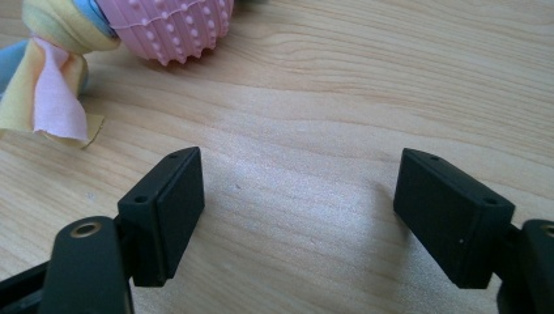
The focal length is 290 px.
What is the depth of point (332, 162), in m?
0.113
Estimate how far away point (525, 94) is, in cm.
12.9
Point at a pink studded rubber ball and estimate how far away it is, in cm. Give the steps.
Pixel: (166, 29)
Edge pixels: (116, 32), (226, 32)
Apparent size = 226 - 116 = 110 px
Physical size ≈ 4.3 cm
Depth = focal length * physical size / apparent size = 290 * 4.3 / 110 = 11.3 cm
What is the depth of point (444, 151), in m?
0.116
